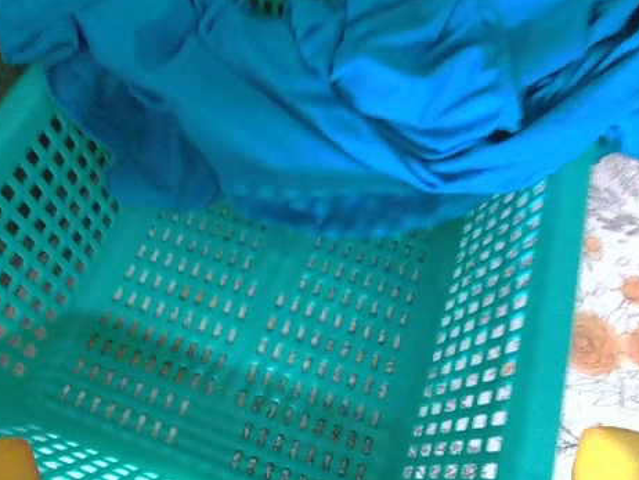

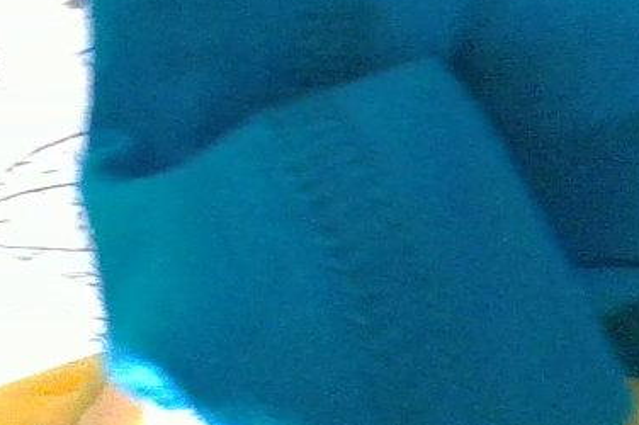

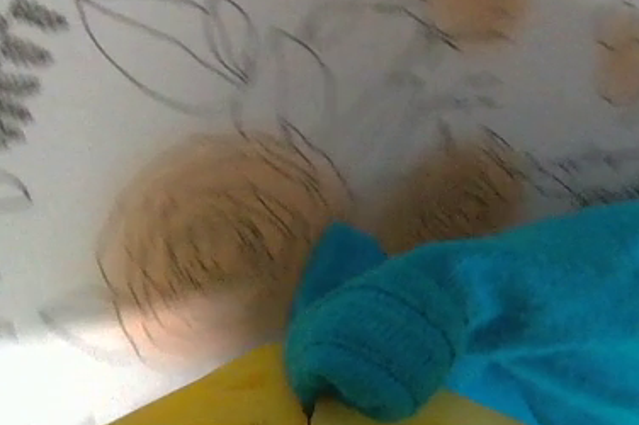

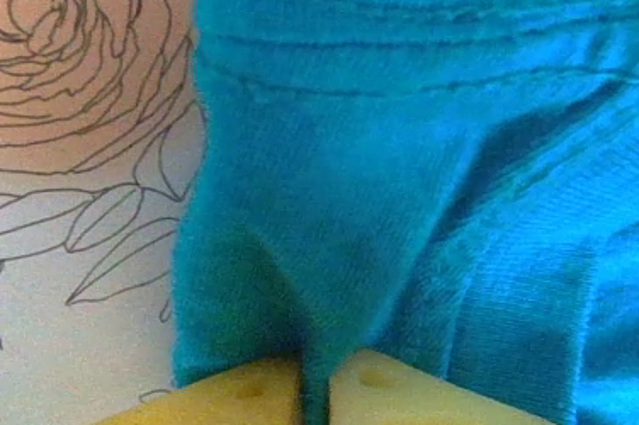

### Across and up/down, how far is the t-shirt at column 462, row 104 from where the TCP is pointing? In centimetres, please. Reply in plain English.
The lateral and vertical move bringing the gripper in line with the t-shirt at column 462, row 104 is 1.9 centimeters to the right and 3.9 centimeters up.

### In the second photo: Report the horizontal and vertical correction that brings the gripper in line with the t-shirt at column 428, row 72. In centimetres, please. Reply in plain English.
For the TCP to aim directly at the t-shirt at column 428, row 72, the required in-plane correction is 1.4 centimeters to the right and 4.5 centimeters up.

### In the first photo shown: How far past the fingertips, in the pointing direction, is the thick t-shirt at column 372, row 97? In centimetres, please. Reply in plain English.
Counting only the direction the gripper points, the thick t-shirt at column 372, row 97 is ahead of the jaw tips by 19.1 centimeters.

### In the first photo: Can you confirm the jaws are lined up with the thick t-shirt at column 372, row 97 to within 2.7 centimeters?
Nope.

